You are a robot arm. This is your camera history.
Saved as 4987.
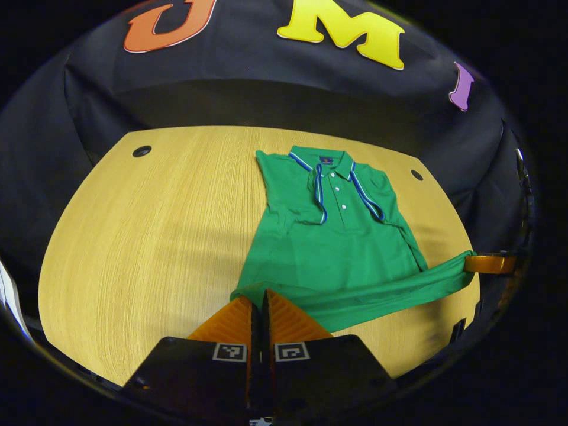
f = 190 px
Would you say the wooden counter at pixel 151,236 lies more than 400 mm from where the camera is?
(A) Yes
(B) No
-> (B)
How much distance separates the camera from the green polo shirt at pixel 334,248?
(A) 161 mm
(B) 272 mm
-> (B)
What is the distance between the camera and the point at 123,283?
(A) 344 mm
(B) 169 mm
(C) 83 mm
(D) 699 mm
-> (B)
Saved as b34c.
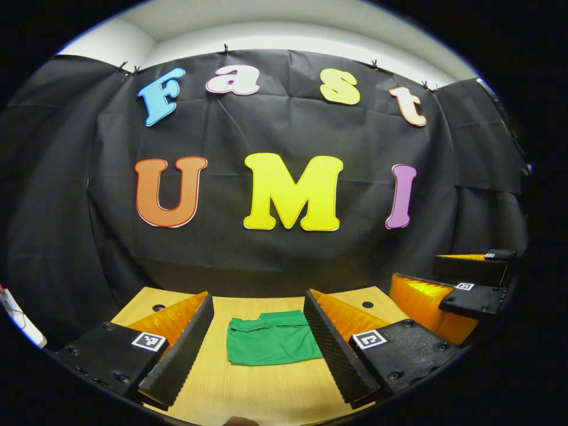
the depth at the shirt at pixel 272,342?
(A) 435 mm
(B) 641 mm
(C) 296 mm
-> (A)
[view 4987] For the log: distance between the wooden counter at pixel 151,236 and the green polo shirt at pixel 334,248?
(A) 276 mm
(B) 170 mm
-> (A)
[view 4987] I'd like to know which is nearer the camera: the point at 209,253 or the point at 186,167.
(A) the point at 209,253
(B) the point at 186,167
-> (A)
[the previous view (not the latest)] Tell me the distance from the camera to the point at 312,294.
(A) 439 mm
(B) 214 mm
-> (B)
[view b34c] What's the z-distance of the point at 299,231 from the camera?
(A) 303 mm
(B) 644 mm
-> (B)
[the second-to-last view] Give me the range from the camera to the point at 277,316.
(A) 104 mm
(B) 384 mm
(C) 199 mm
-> (A)
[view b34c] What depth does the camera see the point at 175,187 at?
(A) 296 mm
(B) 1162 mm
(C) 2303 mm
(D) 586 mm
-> (D)
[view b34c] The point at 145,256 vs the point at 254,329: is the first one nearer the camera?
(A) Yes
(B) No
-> (B)
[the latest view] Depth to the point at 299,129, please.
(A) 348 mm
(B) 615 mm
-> (B)
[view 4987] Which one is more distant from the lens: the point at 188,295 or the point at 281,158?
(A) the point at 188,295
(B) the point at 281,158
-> (B)
